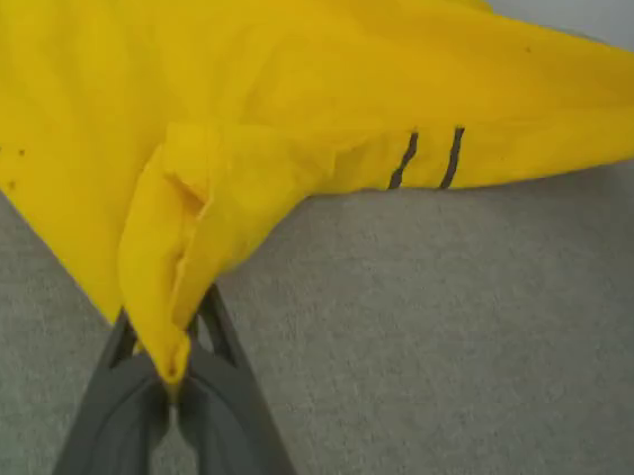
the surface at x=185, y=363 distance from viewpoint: 79 millimeters
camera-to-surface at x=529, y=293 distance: 304 millimeters
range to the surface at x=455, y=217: 304 millimeters
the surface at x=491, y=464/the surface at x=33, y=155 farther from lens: the surface at x=491, y=464
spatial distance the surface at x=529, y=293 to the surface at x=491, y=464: 96 millimeters
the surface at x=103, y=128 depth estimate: 208 millimeters
